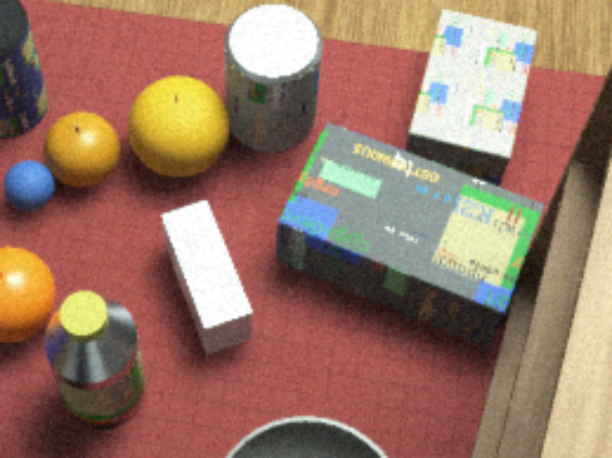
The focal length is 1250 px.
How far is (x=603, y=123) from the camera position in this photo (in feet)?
2.490

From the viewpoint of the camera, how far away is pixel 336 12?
209.1 cm

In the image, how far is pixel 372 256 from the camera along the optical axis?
90.8 cm

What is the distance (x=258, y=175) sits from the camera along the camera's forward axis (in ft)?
3.309

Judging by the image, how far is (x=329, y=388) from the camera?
0.933 m

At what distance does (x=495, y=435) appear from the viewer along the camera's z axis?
91.2 centimetres

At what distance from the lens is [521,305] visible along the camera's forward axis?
0.957 metres

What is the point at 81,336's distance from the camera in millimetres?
791

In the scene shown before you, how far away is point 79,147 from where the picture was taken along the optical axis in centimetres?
95.2
